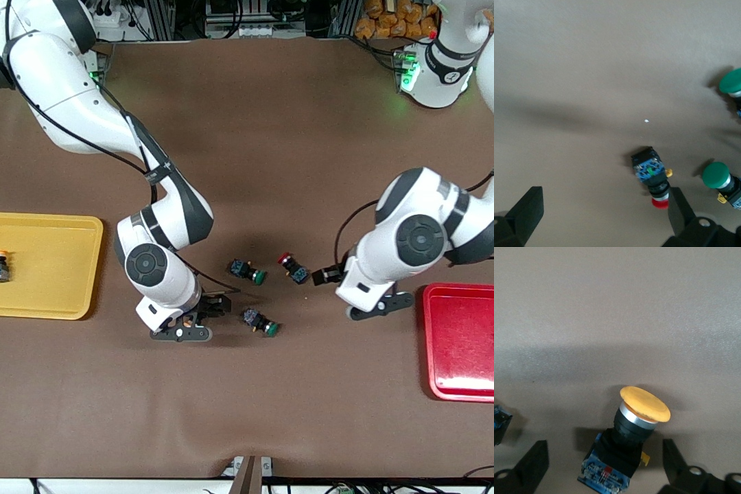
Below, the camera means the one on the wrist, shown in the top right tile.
[request] What is the projected distance from the fingertips to the red button at [653, 178] along the approach direction, in inches?
[reply] 4.2 inches.
[request] Which direction, left or right, aligns the end effector with the red button at [653, 178]?
[reply] Right.
